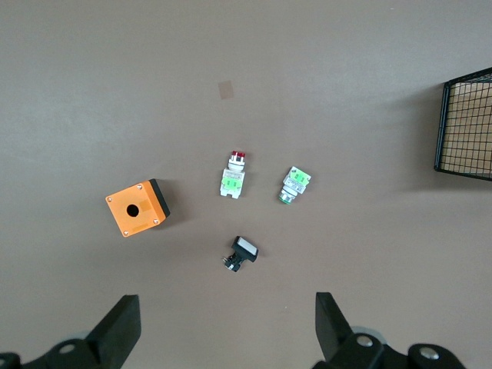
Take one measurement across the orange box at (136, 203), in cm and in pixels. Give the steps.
Actual size ≈ 7.7 cm
Edges: (129, 186), (147, 228)
Apparent size = sqrt((147 - 129)^2 + (228 - 186)^2) = 46 px
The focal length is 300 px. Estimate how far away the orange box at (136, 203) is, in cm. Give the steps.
Distance from the camera = focal length * actual size / apparent size = 300 * 7.7 / 46 = 50.2 cm
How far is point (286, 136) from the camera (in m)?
0.539
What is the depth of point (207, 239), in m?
0.576
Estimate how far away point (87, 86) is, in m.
0.533
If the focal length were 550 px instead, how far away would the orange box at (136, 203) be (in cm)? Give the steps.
Distance from the camera = focal length * actual size / apparent size = 550 * 7.7 / 46 = 92.1 cm
